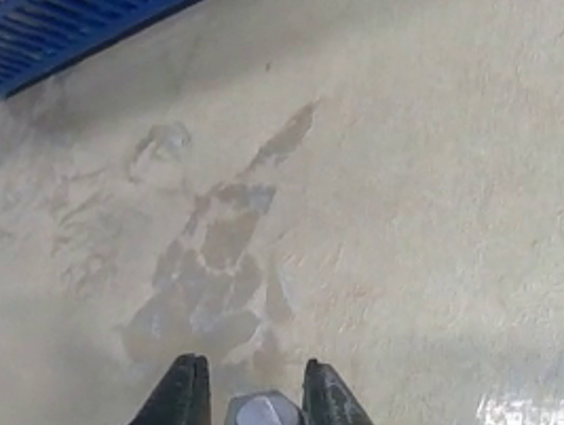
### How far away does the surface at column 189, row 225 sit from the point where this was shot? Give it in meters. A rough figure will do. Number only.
0.30

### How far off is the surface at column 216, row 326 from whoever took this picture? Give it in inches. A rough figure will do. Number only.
11

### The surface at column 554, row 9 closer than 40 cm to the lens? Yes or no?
yes

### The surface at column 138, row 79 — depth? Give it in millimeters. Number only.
378

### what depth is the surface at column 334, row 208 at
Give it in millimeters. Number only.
240

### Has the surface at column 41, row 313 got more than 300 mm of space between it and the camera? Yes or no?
yes

